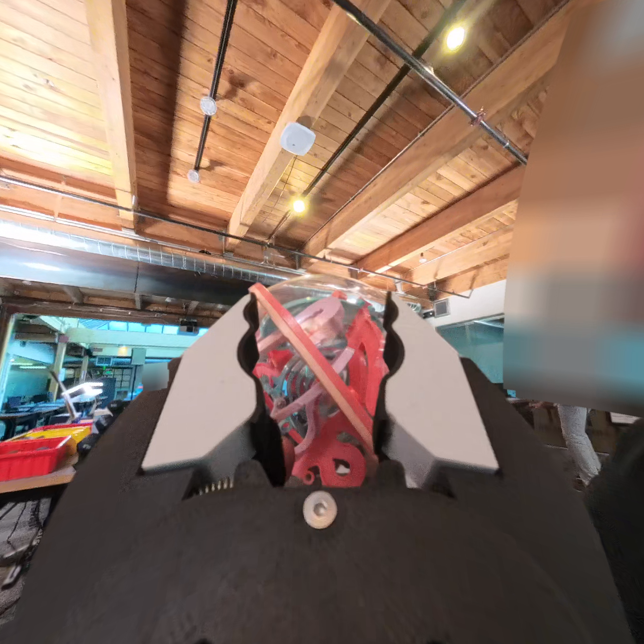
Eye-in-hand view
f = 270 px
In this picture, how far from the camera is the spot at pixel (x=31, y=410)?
4981 millimeters
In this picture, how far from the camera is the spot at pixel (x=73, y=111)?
2338 millimeters
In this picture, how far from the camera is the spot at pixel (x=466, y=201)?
3501 millimeters
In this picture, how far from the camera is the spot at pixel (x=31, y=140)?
2607 millimeters
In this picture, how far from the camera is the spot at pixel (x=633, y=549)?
233 millimeters
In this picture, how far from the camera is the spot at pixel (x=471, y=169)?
3062 millimeters
